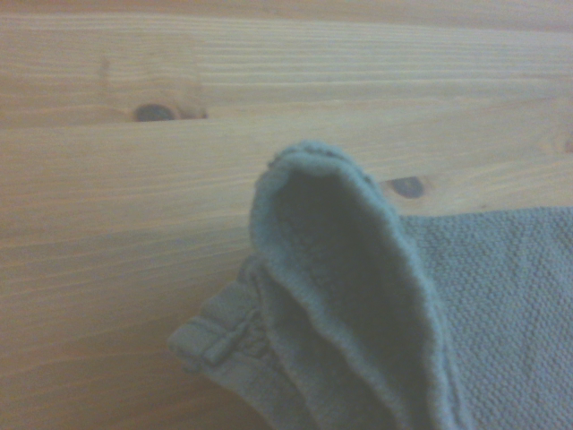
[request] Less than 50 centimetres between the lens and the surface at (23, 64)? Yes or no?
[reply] Yes
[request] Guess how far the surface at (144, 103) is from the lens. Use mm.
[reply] Its depth is about 263 millimetres.
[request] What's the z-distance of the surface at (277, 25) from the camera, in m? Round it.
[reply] It's roughly 0.32 metres from the lens.
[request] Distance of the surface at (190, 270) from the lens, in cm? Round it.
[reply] Close to 25 centimetres.
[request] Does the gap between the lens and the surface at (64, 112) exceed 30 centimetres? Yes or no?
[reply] No
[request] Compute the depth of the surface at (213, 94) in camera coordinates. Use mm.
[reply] Roughly 283 millimetres from the viewpoint.
